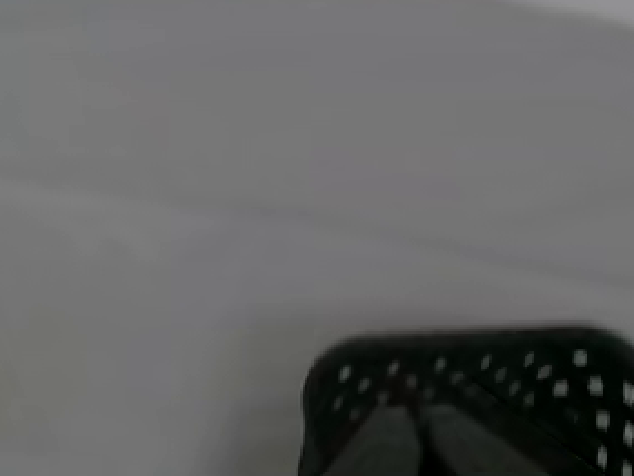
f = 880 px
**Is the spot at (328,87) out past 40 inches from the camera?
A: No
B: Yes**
A

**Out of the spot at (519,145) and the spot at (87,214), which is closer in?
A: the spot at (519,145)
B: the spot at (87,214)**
B

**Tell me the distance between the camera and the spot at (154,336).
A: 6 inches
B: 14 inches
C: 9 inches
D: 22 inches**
B

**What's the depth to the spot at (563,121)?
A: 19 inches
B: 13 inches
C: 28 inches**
A

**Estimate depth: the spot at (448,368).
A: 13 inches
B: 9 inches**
A

